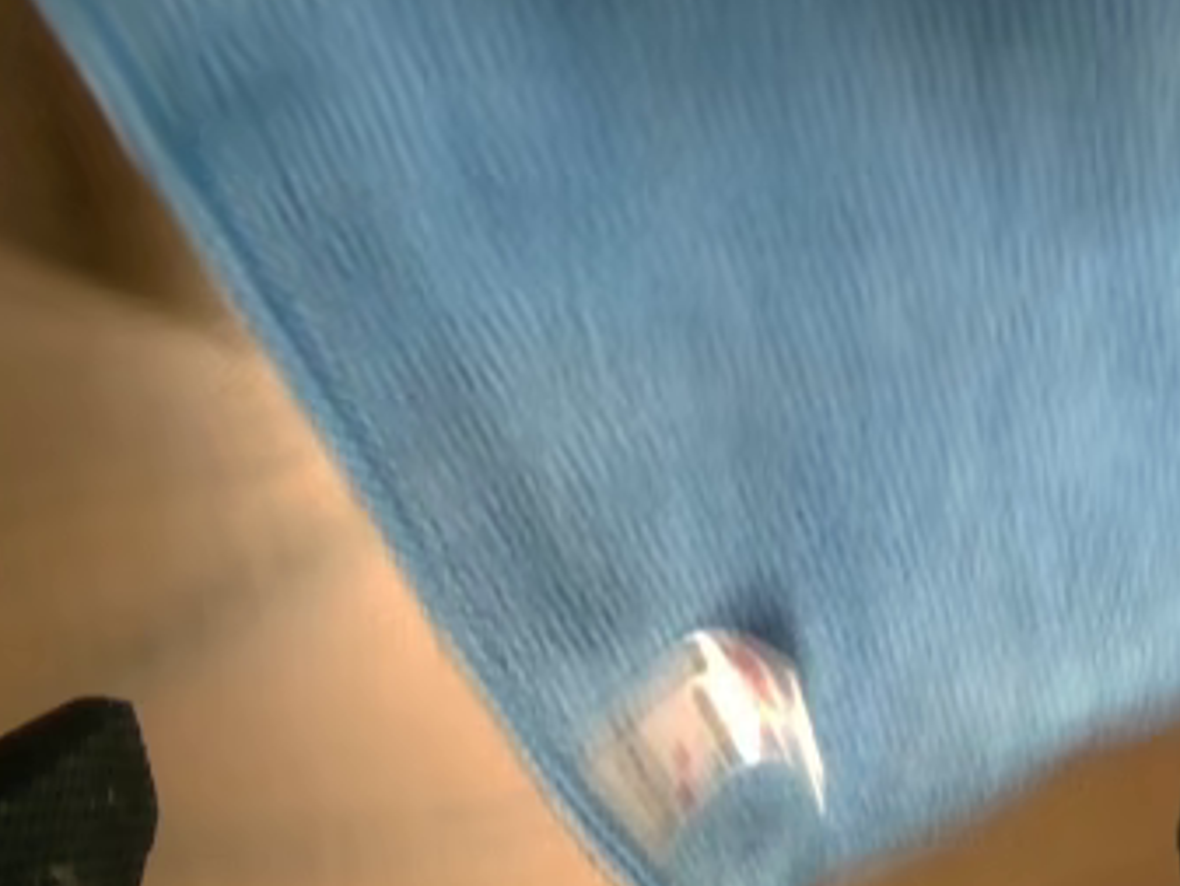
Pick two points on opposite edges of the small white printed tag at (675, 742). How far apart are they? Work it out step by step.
Actual size ~ 3.2 cm
Edge pixels: (589, 767), (805, 706)
Apparent size = sqrt((805 - 589)**2 + (767 - 706)**2) = 224 px
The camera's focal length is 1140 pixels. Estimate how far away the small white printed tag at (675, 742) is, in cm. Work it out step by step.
Depth = focal length * actual size / apparent size = 1140 * 3.2 / 224 = 16.3 cm
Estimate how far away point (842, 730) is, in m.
0.170
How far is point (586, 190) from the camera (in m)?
0.122
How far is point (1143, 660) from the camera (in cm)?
17.8
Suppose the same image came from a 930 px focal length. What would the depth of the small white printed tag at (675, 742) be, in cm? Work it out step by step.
Depth = focal length * actual size / apparent size = 930 * 3.2 / 224 = 13.3 cm
